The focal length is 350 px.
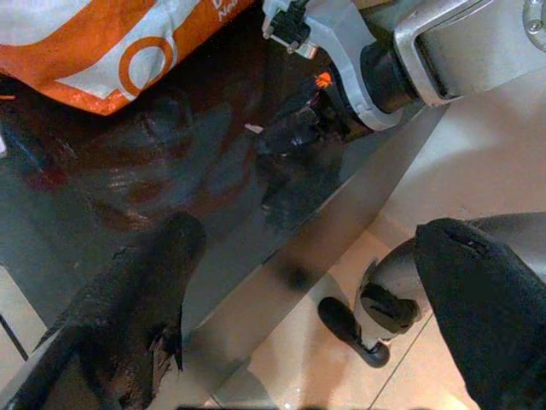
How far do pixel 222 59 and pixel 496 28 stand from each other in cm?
25.9

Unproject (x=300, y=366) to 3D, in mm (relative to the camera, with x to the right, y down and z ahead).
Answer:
(48, 341, 719)

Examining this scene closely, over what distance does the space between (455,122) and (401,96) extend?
42.3 centimetres

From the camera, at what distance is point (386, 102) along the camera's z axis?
216mm

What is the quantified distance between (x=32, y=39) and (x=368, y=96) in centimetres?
25.0

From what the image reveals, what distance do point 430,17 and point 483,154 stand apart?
0.477m

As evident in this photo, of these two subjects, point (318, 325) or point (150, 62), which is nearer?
point (150, 62)

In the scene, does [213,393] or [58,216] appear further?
[213,393]

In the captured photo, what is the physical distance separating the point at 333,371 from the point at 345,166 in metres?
0.584

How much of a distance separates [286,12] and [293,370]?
692mm

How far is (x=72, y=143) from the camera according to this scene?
29.4 centimetres

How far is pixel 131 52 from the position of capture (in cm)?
29.5

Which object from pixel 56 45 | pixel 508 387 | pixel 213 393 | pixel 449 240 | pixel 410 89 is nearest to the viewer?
pixel 508 387

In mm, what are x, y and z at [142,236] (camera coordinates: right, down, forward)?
(-32, 7, 79)

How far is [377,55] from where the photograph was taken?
0.673 ft

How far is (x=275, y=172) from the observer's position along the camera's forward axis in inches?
11.07

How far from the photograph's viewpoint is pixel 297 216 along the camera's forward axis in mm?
266

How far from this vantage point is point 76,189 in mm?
273

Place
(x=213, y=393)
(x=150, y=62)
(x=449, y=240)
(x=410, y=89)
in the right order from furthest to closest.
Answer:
(x=213, y=393) > (x=150, y=62) > (x=410, y=89) > (x=449, y=240)

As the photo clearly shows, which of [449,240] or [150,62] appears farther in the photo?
[150,62]

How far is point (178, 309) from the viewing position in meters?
0.085

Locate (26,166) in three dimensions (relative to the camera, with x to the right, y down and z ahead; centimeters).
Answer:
(-21.1, -3.3, 28.0)

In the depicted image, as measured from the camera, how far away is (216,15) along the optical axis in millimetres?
345
